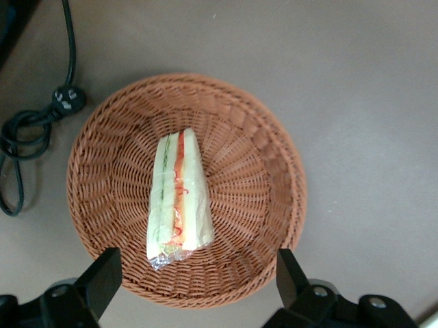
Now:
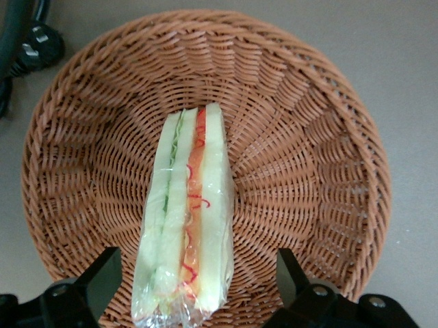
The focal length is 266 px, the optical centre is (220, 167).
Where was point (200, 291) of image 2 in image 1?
[185, 239]
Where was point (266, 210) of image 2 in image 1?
[232, 196]
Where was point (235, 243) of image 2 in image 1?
[214, 221]
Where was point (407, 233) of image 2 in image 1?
[334, 204]
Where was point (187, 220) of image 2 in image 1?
[175, 201]
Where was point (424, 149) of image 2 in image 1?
[336, 145]
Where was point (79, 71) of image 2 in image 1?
[101, 117]
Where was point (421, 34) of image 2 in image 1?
[320, 70]
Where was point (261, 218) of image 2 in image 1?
[229, 202]
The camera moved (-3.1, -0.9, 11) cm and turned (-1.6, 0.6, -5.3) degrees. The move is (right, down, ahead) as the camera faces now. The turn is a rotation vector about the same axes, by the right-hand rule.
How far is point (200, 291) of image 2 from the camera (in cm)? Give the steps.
Same point in image 1: (185, 239)
Lens distortion: small
Corrected for the turn = (185, 239) rotated by (1.6, -0.6, 5.3) degrees = (176, 228)
Shift in y = 228 - 291 = -63 px
Pixels from centre = 228 - 167 = 61 px
Depth = (focal length · move down - pixels from centre · move ahead) / shift = (266 · (-0.9) - 61 · 11) / (-63) = (-239.4 - 671) / (-63) = -910.4 / (-63) = 14.5 cm
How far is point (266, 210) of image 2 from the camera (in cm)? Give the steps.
Same point in image 1: (232, 196)
Lens distortion: small
Corrected for the turn = (232, 196) rotated by (1.6, -0.6, 5.3) degrees = (227, 189)
Shift in x = 227 - 266 = -39 px
Pixels from centre = 227 - 220 = 7 px
Depth = (focal length · move right - pixels from centre · move ahead) / shift = (266 · (-3.1) - 7 · 11) / (-39) = (-824.6 - 77) / (-39) = -901.6 / (-39) = 23.1 cm
